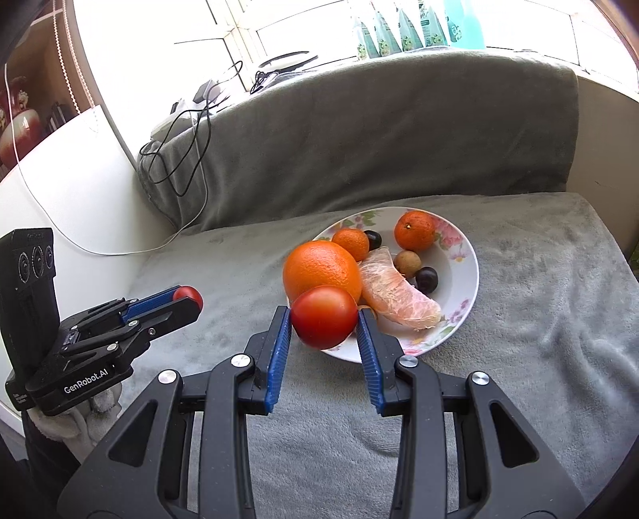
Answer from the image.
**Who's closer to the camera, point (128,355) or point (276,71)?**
point (128,355)

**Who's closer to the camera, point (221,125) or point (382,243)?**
point (382,243)

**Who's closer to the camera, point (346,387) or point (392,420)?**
point (392,420)

